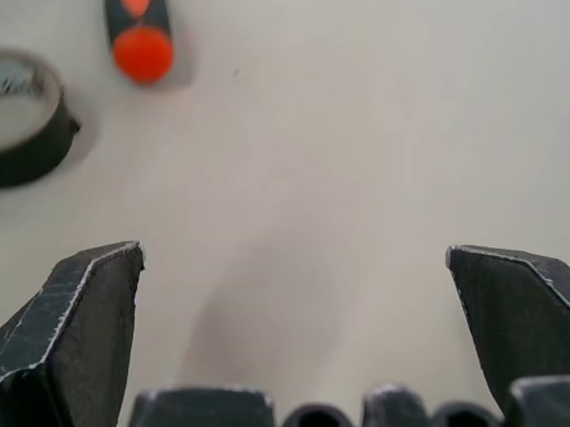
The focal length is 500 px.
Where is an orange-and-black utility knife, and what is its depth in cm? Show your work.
Position in the image: (136, 13)
Edge pixels: (105, 17), (166, 8)
Span in the image = √((166 − 105)² + (17 − 8)²) = 62 px
Physical span ≈ 2.5 cm
Distance from the camera = focal length × physical span ÷ span in the image = 500 × 2.5 ÷ 62 = 20.2 cm
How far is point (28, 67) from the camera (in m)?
0.176
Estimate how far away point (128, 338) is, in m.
0.090
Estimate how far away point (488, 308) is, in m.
0.089
